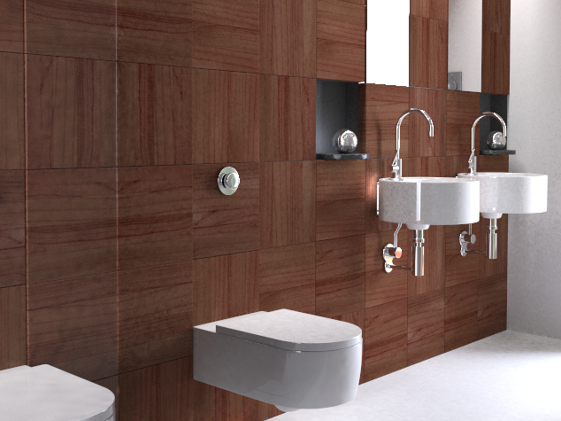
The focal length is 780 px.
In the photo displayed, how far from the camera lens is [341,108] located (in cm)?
177

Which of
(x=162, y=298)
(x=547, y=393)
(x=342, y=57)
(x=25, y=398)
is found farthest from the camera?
(x=162, y=298)

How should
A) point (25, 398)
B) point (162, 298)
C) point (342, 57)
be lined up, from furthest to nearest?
point (162, 298), point (25, 398), point (342, 57)

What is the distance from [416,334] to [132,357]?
3.41ft

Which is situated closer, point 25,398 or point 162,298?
point 25,398

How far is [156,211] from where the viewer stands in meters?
2.26

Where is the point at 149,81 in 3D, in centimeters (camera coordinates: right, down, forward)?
(-38, -37, 225)

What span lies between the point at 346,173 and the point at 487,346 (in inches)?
19.1

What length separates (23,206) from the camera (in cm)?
218

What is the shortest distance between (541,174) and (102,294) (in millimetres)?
1417

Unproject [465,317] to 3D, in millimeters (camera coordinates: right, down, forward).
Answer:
(372, 214, 1584)

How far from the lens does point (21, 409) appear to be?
1791 mm

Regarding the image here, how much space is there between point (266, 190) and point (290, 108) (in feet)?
0.71

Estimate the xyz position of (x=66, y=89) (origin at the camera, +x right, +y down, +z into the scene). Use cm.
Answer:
(-61, -35, 224)

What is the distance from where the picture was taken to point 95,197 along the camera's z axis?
233 cm

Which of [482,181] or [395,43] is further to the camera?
[395,43]

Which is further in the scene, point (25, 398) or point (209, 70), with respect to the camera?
point (209, 70)

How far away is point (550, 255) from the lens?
1.45 metres

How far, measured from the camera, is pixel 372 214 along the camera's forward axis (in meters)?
1.73

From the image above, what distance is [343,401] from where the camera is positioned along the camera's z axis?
1822mm

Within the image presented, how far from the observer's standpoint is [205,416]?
7.11 feet

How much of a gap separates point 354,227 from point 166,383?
84 cm

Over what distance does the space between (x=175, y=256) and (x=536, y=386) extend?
108cm
